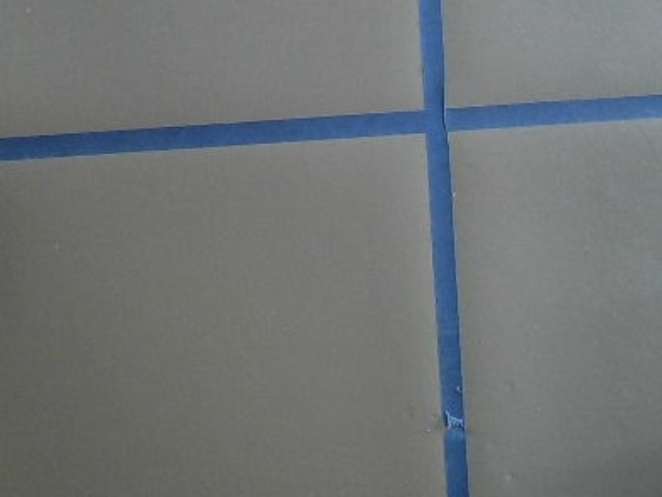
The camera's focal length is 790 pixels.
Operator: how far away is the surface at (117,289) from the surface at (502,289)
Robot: around 17.1 cm
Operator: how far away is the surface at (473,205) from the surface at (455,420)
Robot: around 9.6 cm
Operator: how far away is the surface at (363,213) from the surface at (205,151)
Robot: around 7.5 cm
